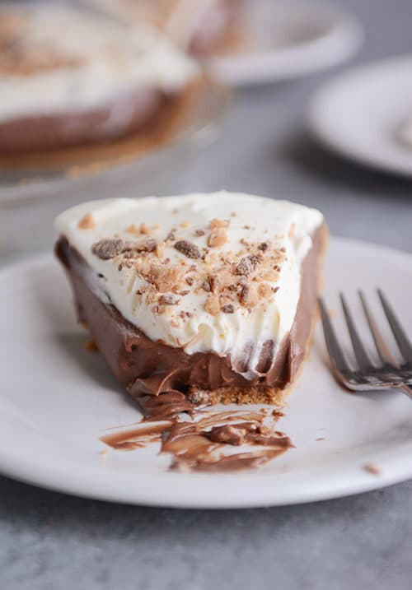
The estimated depth of the fork tine seen at (355, 337) from the camera is 49 cm.
A grasp on the chocolate pudding layer seen at (189, 368) requires a jaw opening of about 8 cm.
The chocolate pudding pie seen at (196, 293) is roughly 9 cm across.
